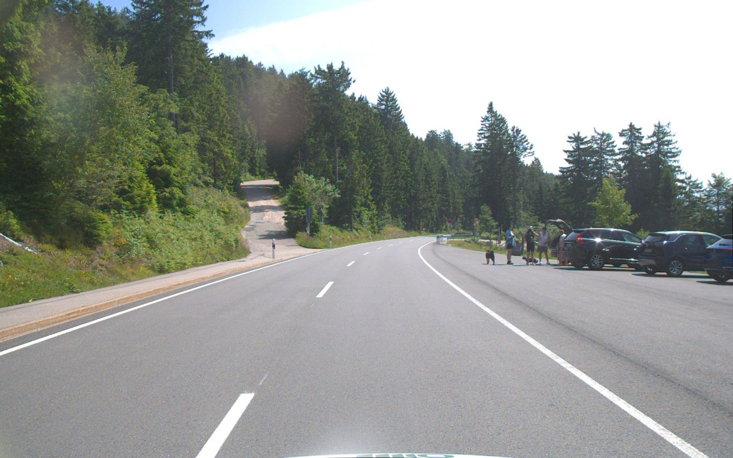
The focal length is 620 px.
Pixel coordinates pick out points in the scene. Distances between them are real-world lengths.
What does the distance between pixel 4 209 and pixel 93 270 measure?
2.96 meters

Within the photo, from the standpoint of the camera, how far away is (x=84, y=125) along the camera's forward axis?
67.8 ft

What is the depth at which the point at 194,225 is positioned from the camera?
100ft

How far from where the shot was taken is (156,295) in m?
14.3

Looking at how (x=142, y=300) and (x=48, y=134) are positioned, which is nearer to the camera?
(x=142, y=300)

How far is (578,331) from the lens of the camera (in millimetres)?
9238

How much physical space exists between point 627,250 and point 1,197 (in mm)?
22691

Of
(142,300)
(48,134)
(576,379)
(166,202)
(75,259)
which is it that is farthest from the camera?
(166,202)

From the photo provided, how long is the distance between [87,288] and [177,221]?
14565 mm

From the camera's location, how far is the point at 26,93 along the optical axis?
64.3ft

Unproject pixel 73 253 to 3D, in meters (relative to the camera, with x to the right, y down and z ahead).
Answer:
(-8.85, 0.81, 18.25)

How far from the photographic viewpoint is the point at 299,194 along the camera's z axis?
58.8 metres

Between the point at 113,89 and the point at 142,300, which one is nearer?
the point at 142,300

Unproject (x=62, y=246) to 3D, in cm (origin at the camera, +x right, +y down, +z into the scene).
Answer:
(-939, 61, 1867)

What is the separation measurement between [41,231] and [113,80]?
505 centimetres

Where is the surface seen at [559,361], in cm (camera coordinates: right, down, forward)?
(218, 151, 718)

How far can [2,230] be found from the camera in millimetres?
16839

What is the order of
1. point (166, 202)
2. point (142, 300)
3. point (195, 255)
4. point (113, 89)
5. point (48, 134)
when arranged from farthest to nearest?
point (166, 202) > point (195, 255) > point (48, 134) > point (113, 89) > point (142, 300)

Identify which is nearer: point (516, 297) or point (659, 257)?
point (516, 297)

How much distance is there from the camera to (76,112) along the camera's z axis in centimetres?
2043

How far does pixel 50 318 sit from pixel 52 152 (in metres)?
13.1

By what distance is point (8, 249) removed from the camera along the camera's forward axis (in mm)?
15294

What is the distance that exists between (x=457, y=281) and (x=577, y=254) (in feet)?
30.9
